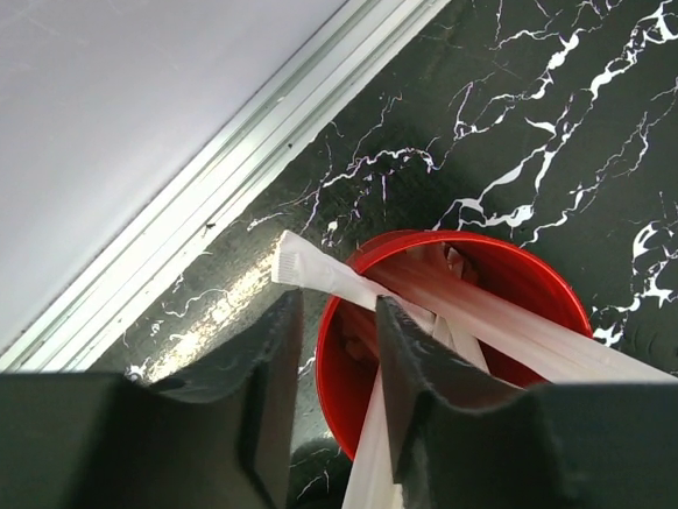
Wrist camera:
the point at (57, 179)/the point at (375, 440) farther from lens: the point at (57, 179)
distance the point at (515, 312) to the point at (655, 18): 10.4 inches
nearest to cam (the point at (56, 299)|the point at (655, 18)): the point at (655, 18)
